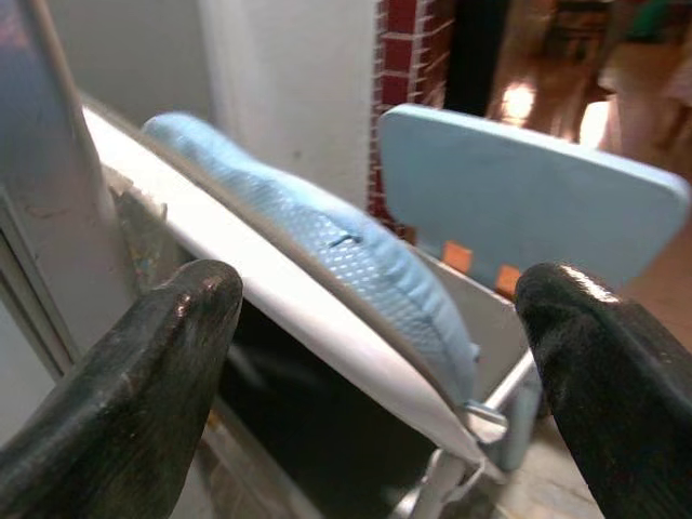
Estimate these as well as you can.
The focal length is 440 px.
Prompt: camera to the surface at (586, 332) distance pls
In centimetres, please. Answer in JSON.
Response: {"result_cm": 7.5}

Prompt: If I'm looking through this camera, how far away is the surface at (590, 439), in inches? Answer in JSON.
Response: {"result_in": 2.9}

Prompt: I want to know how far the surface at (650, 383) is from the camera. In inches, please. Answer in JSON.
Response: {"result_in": 2.4}

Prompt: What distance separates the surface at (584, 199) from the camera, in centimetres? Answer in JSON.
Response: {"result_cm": 48.9}

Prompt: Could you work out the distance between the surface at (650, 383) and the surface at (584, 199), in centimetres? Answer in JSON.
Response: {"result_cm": 49.2}

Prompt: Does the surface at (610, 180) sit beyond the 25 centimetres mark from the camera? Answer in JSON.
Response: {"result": true}

